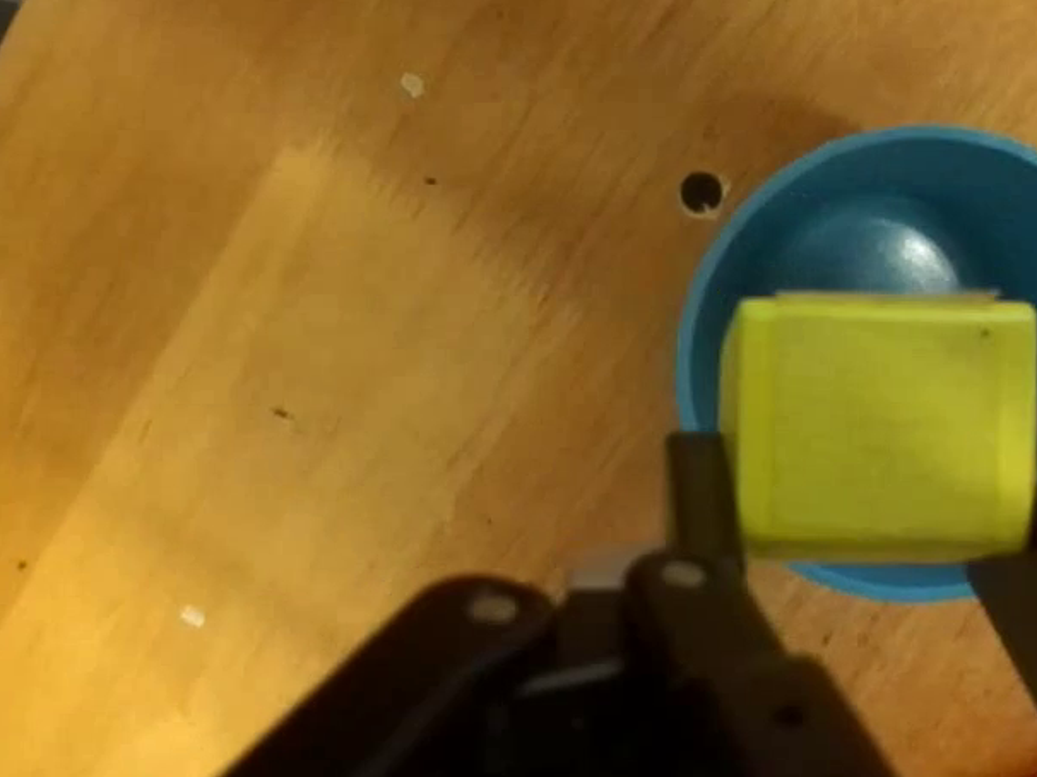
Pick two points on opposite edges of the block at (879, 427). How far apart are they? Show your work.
True span ~ 3.3 cm
Edge pixels: (879, 295), (879, 563)
Apparent span = 563 - 295 = 268 px
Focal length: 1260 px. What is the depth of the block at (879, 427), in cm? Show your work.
Distance = focal length * true span / apparent span = 1260 * 3.3 / 268 = 15.5 cm
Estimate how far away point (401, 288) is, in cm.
29.5
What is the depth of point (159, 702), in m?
0.32
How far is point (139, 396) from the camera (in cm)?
30.6
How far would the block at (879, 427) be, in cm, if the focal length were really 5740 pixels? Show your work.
Distance = focal length * true span / apparent span = 5740 * 3.3 / 268 = 70.7 cm
